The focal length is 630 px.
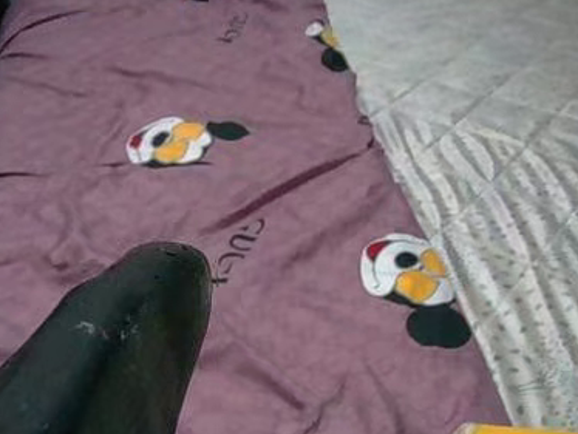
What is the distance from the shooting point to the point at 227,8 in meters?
0.979

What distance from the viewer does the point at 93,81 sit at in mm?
828

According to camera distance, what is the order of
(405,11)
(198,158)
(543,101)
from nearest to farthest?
(198,158) → (543,101) → (405,11)

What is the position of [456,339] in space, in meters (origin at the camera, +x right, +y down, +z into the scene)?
(0.128, 0.094, 0.467)

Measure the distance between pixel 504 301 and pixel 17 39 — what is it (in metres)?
0.755

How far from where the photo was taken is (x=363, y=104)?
79.1 cm

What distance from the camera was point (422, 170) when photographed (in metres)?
0.671

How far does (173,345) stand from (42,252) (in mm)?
516

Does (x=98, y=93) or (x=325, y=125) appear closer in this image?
(x=325, y=125)

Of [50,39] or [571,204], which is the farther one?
[50,39]

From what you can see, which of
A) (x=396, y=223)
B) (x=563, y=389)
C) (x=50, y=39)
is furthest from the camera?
(x=50, y=39)

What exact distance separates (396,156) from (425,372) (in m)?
0.315

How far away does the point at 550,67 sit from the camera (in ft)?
2.774

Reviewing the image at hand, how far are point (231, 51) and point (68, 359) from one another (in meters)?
0.833

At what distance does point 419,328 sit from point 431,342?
0.016 m

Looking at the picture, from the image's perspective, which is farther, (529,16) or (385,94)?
(529,16)

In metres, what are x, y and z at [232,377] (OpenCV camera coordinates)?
(-0.039, 0.113, 0.447)

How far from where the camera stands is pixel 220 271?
0.533 metres

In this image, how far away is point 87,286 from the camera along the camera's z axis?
8.3cm

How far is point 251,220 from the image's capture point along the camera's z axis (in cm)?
58.7

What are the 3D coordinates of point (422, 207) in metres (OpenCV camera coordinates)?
(0.134, -0.009, 0.621)

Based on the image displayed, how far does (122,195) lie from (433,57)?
1.603 ft

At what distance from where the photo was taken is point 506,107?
0.768 metres
